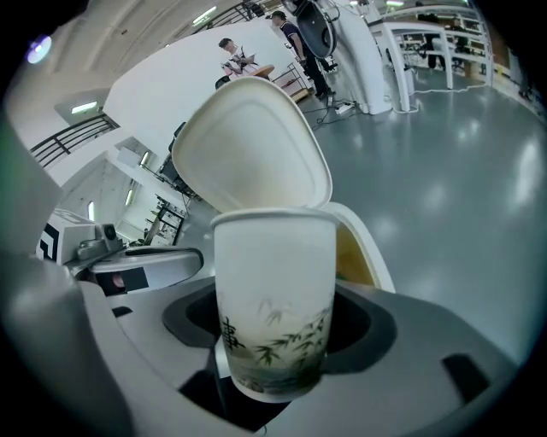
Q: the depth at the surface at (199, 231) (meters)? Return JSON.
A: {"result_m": 1.21}
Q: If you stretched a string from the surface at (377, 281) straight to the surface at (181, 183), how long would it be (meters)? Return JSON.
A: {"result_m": 2.11}
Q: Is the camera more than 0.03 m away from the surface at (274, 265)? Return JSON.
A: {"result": true}
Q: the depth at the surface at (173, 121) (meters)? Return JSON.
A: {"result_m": 1.37}
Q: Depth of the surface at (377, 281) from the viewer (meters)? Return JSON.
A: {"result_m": 0.13}
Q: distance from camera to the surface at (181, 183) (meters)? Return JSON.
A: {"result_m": 1.55}
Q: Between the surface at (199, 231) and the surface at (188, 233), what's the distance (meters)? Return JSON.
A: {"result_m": 0.34}
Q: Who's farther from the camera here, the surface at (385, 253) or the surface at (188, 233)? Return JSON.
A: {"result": "surface at (188, 233)"}
